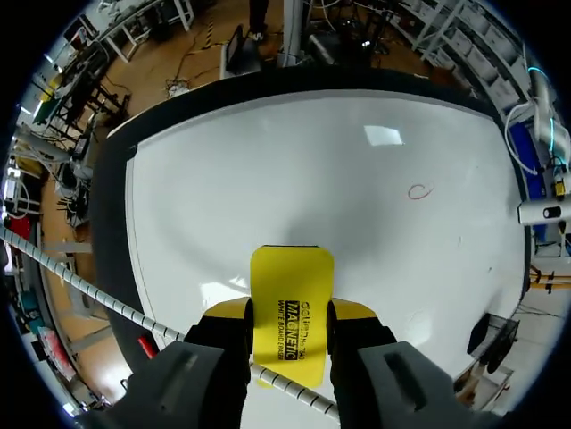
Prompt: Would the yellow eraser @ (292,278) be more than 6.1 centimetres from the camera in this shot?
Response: Yep.

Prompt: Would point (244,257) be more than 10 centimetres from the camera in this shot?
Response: Yep.

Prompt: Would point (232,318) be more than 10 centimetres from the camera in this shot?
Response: Nope.

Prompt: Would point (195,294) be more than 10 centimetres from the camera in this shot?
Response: Yep.

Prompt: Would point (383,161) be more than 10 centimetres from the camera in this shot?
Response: Yep.

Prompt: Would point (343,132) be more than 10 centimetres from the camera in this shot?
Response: Yep.

